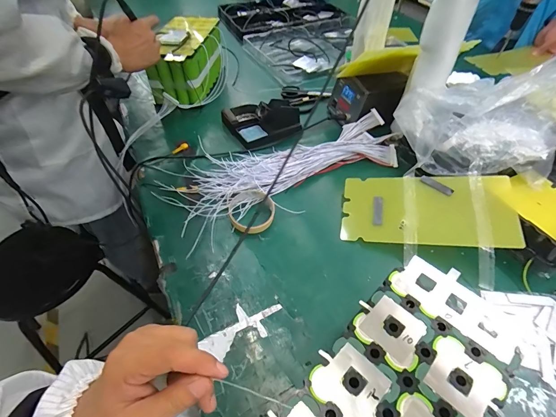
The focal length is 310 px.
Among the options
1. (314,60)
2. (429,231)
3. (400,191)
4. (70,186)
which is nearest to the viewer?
(429,231)

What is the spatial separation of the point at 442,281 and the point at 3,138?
2.261 ft

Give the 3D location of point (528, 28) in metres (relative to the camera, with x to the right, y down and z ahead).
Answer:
(0.822, -0.593, 1.026)

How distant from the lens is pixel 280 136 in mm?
721

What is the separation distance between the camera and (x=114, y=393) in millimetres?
234

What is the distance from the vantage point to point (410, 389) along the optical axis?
0.28m

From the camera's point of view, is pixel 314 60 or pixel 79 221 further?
pixel 314 60

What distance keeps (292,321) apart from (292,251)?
0.12 meters

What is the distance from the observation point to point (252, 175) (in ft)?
2.06

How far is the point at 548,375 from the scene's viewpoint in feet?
1.32

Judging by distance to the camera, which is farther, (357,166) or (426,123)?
(357,166)

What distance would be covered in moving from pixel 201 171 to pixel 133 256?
458 mm

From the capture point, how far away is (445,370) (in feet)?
0.94

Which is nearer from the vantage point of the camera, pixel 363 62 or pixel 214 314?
pixel 214 314

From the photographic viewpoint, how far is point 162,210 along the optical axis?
583mm

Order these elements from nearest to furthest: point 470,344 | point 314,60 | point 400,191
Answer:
point 470,344
point 400,191
point 314,60

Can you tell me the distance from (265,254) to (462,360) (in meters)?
0.32

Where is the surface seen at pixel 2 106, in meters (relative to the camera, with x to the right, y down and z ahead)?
(-0.437, -0.162, 0.495)

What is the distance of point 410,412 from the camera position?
0.27 m

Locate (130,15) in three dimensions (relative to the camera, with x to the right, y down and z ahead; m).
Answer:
(-0.279, -0.365, 0.589)

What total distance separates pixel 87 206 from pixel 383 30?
0.78 m

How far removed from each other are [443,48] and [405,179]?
253mm

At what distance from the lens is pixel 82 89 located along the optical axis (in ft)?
1.76
